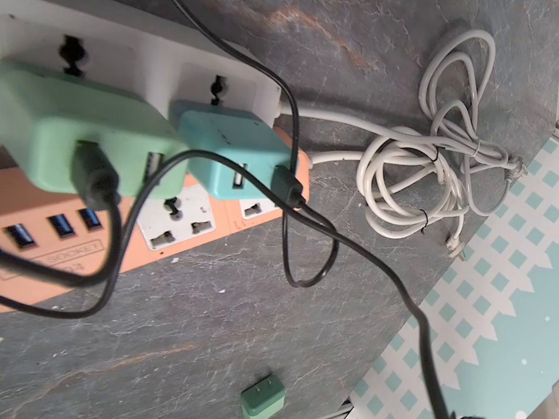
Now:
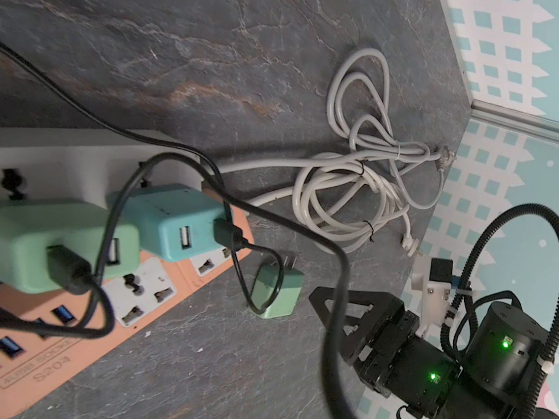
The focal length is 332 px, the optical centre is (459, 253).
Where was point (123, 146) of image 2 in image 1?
[206, 53]
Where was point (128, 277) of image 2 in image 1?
[170, 199]
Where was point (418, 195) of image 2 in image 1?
[478, 199]
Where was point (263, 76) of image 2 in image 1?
[370, 26]
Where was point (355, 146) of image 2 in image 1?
[437, 130]
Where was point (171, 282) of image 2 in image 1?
[213, 216]
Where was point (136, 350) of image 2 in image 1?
[158, 273]
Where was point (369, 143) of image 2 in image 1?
[452, 131]
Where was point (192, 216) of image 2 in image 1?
[254, 154]
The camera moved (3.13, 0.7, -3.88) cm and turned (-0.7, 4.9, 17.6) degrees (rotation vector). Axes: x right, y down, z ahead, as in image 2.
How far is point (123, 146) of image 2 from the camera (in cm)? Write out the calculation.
Same point in image 1: (206, 53)
Lens distortion: small, but non-square pixels can throw off triangulation
Estimated depth ≈ 18.1 cm
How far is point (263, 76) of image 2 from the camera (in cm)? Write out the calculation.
Same point in image 1: (370, 26)
Lens distortion: small, but non-square pixels can throw off triangulation
Estimated depth ≈ 27.2 cm
